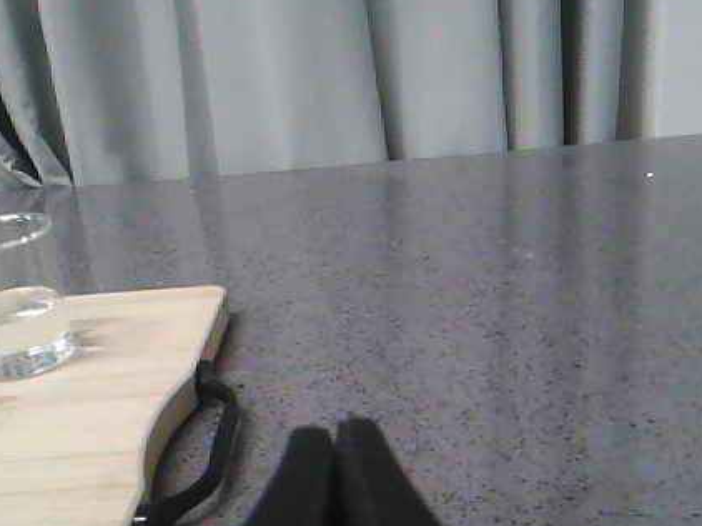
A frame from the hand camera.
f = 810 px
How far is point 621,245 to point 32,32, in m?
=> about 0.533 m
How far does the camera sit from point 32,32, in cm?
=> about 71.8 cm
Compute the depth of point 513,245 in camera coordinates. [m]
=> about 0.511 m
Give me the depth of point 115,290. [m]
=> about 0.495 m
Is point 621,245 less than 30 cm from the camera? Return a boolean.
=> false
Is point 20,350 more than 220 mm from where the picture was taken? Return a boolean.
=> true
